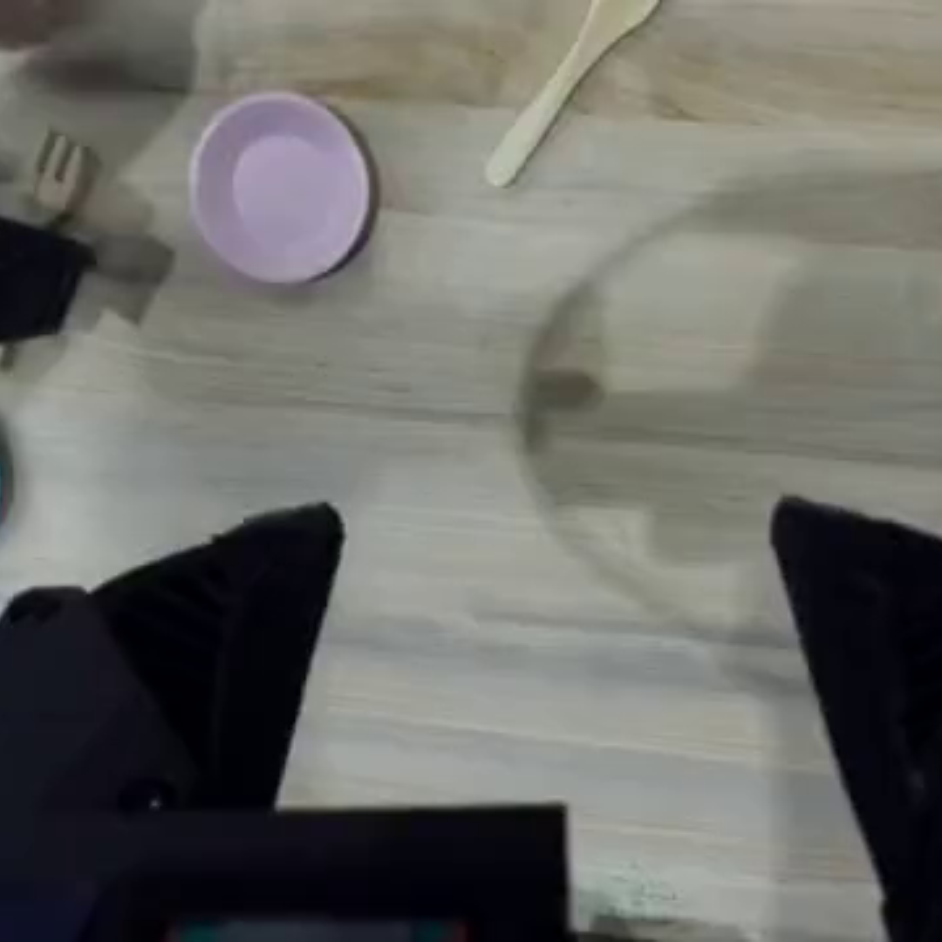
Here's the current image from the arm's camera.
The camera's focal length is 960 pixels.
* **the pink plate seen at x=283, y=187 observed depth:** 16.2 in
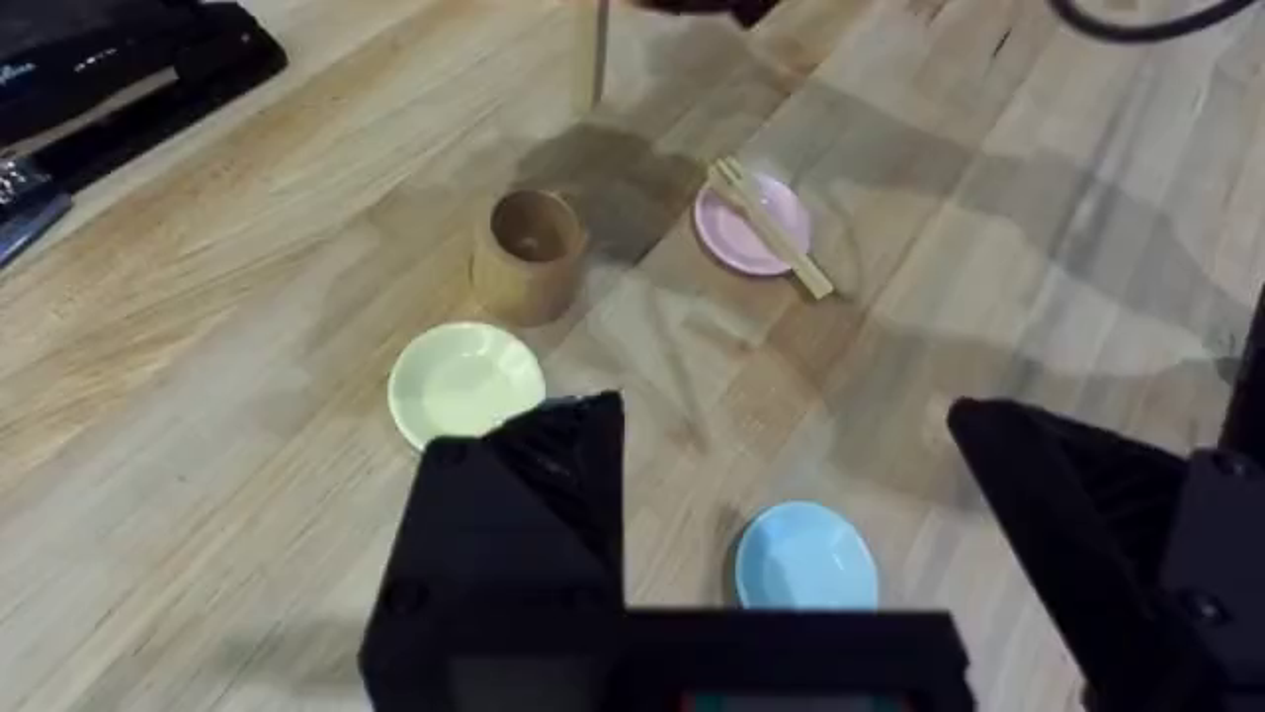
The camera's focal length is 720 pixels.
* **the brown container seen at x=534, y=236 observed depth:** 16.0 in
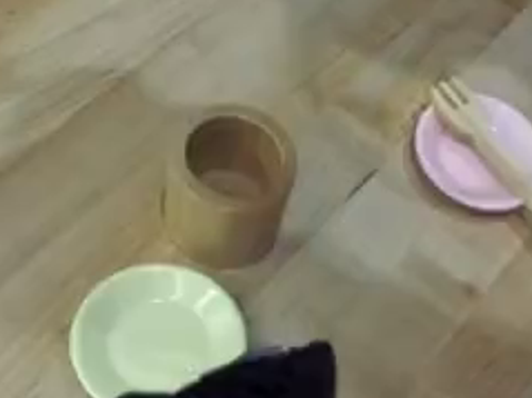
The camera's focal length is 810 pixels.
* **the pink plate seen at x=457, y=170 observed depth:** 18.2 in
